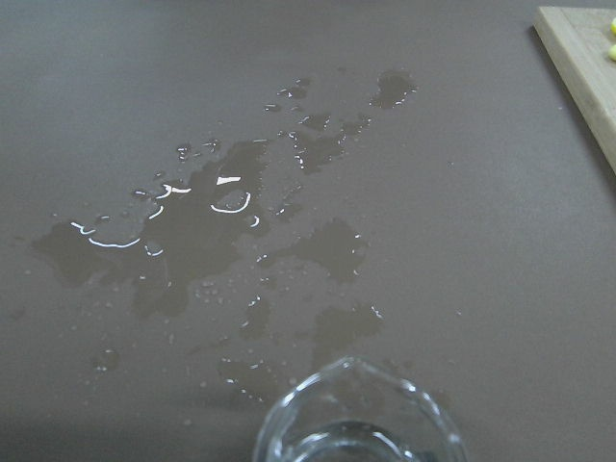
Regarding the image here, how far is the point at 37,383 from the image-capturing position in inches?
7.29

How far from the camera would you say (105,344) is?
0.198 metres

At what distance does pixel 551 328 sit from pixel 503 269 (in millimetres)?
36

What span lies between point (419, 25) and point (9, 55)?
1.237ft

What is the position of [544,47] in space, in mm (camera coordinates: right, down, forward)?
(210, -163, 397)

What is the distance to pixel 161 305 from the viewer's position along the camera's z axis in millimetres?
212

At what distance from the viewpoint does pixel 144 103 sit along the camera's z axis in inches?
13.25

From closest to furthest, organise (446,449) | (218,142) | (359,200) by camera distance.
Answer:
(446,449) < (359,200) < (218,142)

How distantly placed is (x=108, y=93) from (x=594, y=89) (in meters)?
0.358

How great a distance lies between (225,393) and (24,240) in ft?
0.483

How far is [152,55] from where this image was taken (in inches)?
15.37

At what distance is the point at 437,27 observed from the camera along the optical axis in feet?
1.405

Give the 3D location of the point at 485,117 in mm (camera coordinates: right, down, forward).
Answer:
(127, -80, 320)

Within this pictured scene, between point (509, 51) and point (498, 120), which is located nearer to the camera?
point (498, 120)

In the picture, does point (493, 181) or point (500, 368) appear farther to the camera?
point (493, 181)

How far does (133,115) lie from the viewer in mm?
324

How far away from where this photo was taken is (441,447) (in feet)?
0.538

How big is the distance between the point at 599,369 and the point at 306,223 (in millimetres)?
152

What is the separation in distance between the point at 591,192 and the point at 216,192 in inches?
8.80

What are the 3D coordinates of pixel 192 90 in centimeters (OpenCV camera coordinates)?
(-9.1, -10.9, 34.8)

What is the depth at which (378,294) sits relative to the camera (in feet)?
0.706

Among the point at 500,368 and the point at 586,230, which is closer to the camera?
the point at 500,368

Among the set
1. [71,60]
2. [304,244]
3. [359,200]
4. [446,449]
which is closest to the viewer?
[446,449]
